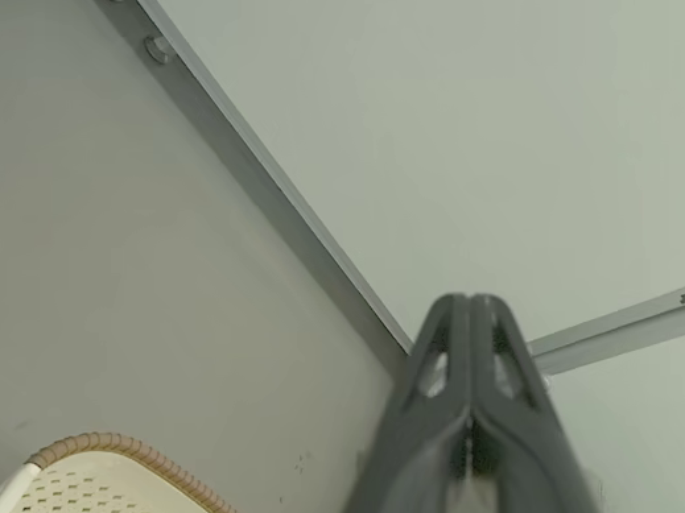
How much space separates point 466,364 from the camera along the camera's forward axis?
0.084m

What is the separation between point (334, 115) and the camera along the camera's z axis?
2.621 feet

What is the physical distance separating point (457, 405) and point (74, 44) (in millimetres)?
795

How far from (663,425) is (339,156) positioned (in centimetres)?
64.4

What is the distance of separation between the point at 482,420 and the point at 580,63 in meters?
0.702

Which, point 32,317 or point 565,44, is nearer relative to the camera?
point 32,317

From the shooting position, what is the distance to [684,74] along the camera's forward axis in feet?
2.181

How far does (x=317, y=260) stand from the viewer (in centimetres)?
98.8

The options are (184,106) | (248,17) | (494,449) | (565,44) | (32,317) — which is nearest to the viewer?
(494,449)

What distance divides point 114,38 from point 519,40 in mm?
477

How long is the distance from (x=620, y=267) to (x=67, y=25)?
71.8 cm

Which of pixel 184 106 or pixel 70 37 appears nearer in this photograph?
pixel 70 37

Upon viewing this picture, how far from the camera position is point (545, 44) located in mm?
688

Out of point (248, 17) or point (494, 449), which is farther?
point (248, 17)

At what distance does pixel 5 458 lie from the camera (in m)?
0.540

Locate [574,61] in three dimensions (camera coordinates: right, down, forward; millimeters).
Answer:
(256, -217, 691)

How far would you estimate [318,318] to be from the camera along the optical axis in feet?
3.063

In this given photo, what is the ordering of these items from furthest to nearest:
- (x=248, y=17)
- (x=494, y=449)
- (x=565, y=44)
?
(x=248, y=17)
(x=565, y=44)
(x=494, y=449)

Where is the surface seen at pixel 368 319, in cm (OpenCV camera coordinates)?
(4.5, 10.1, 103.1)

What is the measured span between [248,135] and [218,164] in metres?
0.075

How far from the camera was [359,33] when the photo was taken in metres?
0.737

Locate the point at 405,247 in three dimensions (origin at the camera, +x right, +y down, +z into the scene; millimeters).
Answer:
(88, -13, 878)

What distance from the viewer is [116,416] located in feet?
2.065
